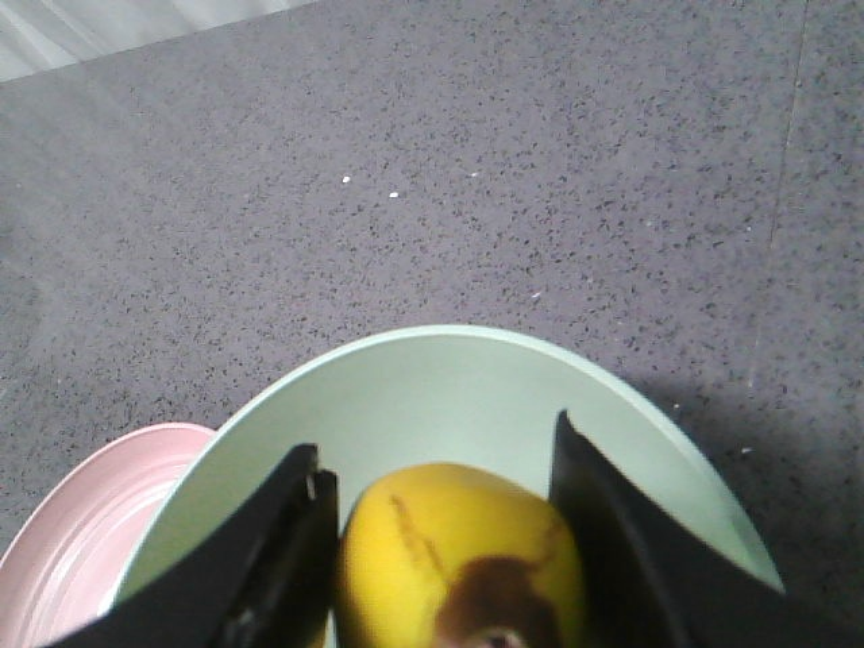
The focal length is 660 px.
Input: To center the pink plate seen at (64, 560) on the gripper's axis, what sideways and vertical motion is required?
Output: Shift 7.9 in to the left and 7.2 in down.
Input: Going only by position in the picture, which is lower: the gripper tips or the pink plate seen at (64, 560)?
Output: The pink plate seen at (64, 560) is lower in the picture.
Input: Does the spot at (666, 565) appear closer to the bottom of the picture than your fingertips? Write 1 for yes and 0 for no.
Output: 1.
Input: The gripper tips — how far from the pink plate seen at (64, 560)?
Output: Around 13.1 in, I'd say.
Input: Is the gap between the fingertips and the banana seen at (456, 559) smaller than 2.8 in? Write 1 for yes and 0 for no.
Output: 1
